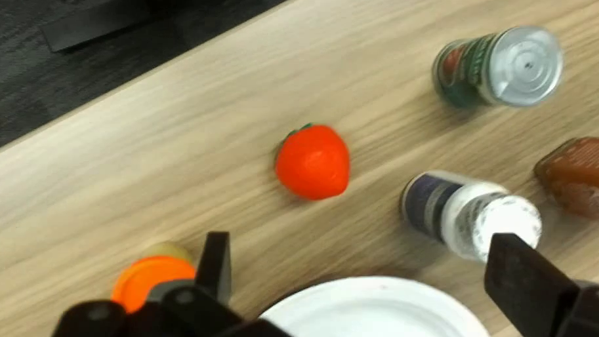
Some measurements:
Prompt: Checking: how far is the surface at (275,268) from my camera right now?
Response: 324 millimeters

Prompt: Taking depth into account, what's the distance between the surface at (171,248) and the surface at (462,261)?
Response: 205 millimeters

Prompt: Is the surface at (73,214) in excess of 200 millimeters from the lens? Return a boolean.
Response: True

Prompt: I'd like the distance from the camera to the surface at (41,293).
Response: 294 millimeters

Prompt: The surface at (182,2) — depth?
Response: 1246 millimeters

Prompt: Camera-wise, the surface at (171,248) or the surface at (462,261), which is closer?
Response: The surface at (171,248)

